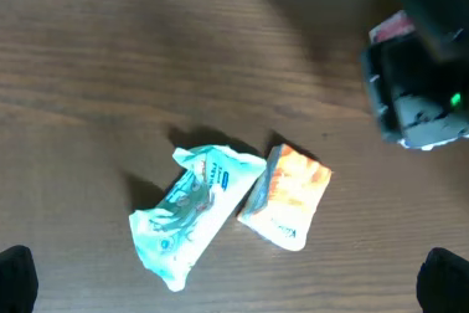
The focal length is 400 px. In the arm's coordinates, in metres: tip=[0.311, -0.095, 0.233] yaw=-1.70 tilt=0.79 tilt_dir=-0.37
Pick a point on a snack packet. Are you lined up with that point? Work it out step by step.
Snack packet: at (176, 227)
Spot straight below the gripper: (156, 257)
Error right in the image: about 0.013 m
Error up in the image: about 0.021 m
Image right, in the arm's axes = (cos(yaw), sin(yaw)) = (cos(-1.70), sin(-1.70)) = (-0.129, -0.992)
Image up, in the arm's axes = (-sin(yaw), cos(yaw)) = (0.992, -0.129)
Move = error right * image right + error up * image up = 0.013 * (-0.129, -0.992) + 0.021 * (0.992, -0.129) = (0.019, -0.016) m
Goal = tip + move = (0.311, -0.095) + (0.019, -0.016) = (0.330, -0.111) m
Length of the move = sqrt(0.019^2 + (-0.016)^2) = 0.025 m
Lined up (within 0.02 m)? 0.025 >= 0.02, so no
